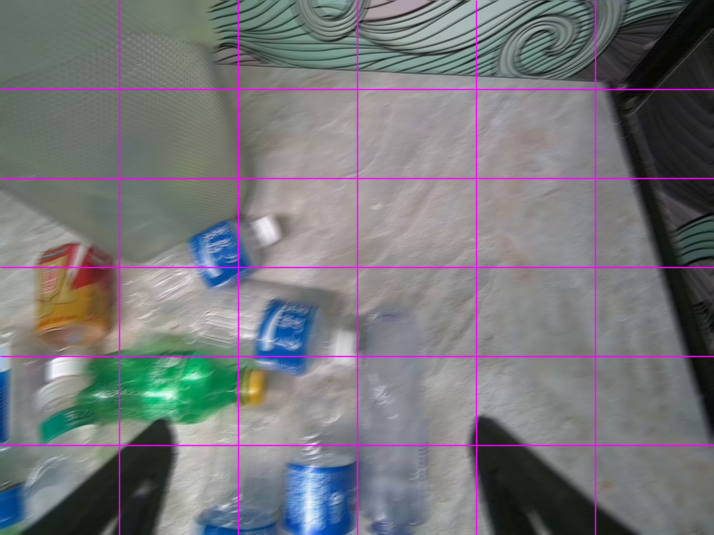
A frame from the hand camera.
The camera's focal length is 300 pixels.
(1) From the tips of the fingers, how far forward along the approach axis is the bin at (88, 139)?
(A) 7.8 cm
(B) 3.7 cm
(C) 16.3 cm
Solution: C
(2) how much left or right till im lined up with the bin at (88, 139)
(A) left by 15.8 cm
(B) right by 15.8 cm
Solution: A
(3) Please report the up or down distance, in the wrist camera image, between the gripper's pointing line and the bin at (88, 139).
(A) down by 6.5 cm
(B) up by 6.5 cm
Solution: B
